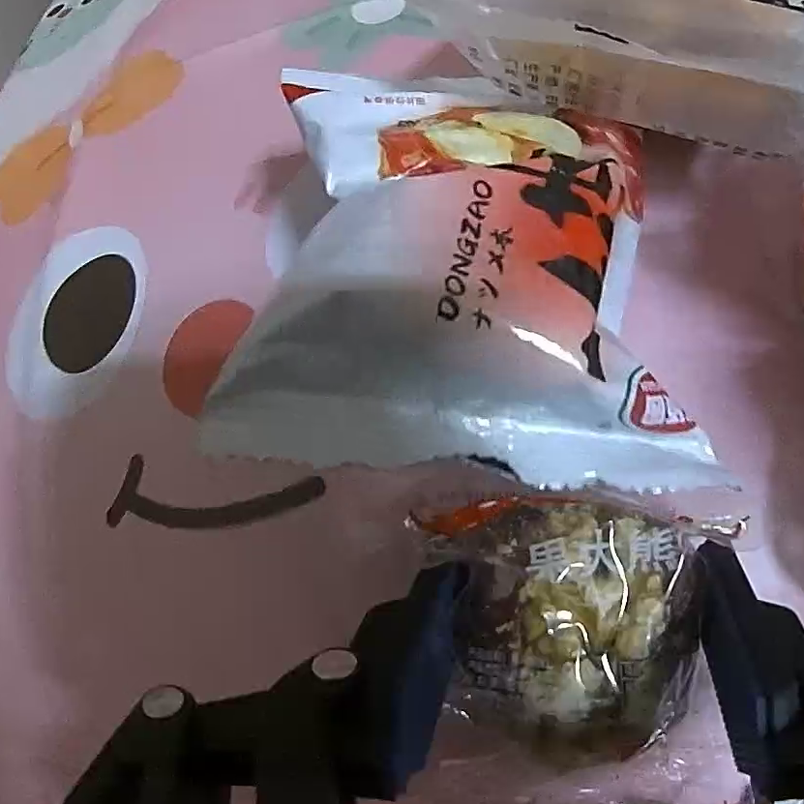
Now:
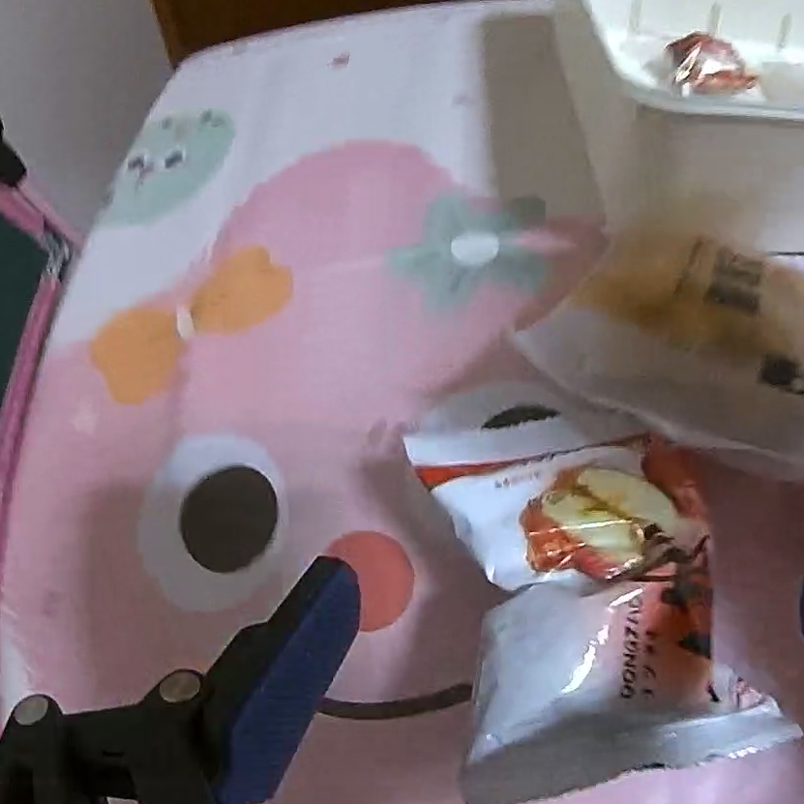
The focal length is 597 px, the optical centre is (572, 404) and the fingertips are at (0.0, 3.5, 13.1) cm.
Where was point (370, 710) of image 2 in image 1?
[204, 516]
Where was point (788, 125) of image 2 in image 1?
out of view
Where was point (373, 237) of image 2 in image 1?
[273, 16]
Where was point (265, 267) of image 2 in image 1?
[159, 64]
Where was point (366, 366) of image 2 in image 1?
[244, 130]
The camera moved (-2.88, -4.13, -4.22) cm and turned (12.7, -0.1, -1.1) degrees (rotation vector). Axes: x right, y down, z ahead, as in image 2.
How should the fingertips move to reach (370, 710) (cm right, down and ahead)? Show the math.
Same point in image 1: (204, 516)
Lens distortion: too large to triangulate
Depth by eye: about 16.1 cm
Right of the camera: about -6.3 cm
Down from the camera: about 9.5 cm
Offset = (right, down, depth) - fingertips = (-6.3, 9.5, 16.1) - (0.0, 3.5, 13.1) = (-6.3, 6.0, 3.0) cm
Between the fingers? no
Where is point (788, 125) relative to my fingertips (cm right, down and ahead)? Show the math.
Same point in image 1: out of view, so can't triangulate
Depth by eye: about 18.9 cm
Right of the camera: about 7.8 cm
Down from the camera: about -10.1 cm
Offset = (right, down, depth) - fingertips = (7.8, -10.1, 18.9) - (0.0, 3.5, 13.1) = (7.8, -13.6, 5.8) cm
Between the fingers? no
